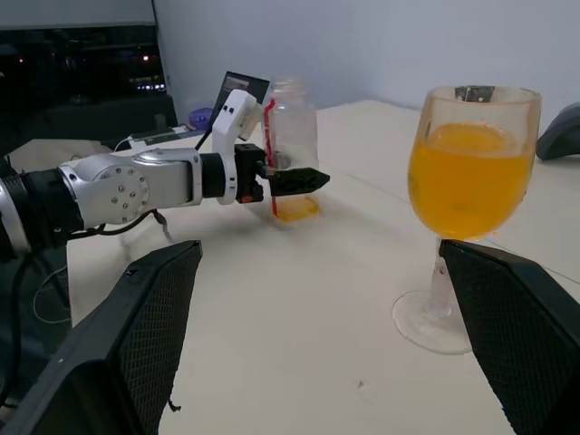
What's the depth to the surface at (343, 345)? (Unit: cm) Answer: Depth: 26.0 cm.
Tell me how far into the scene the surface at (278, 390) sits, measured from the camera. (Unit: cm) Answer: I'd say 23.1 cm.
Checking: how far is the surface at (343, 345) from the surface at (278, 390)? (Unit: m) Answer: 0.059 m
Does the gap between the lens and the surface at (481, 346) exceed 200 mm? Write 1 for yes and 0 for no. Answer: 0
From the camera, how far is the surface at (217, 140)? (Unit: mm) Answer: Looks like 362 mm.
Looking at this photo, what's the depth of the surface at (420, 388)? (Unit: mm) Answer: That's 227 mm.
